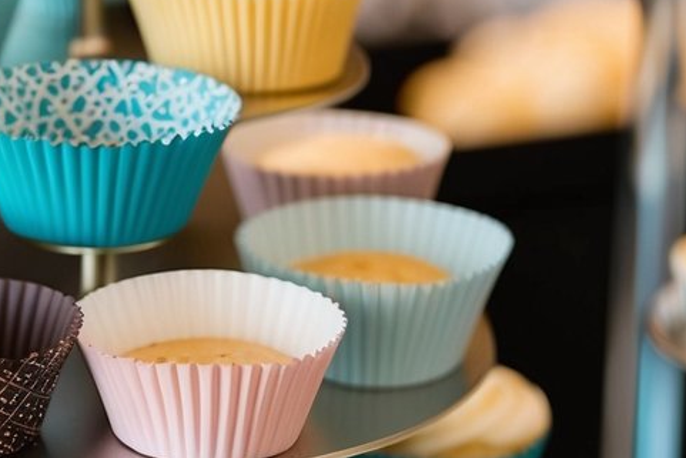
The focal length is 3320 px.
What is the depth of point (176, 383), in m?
0.80
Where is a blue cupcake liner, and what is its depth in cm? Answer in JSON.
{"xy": [94, 146], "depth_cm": 83.8}
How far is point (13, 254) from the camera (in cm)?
89.2
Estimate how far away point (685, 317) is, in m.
1.03
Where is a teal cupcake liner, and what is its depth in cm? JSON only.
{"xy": [385, 308], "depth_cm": 85.7}
